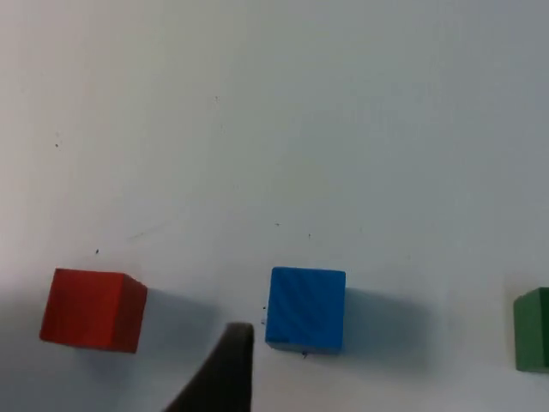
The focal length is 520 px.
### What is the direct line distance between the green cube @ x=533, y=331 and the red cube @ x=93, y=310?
0.282 m.

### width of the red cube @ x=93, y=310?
0.067 m.

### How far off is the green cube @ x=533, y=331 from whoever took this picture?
0.328 m.

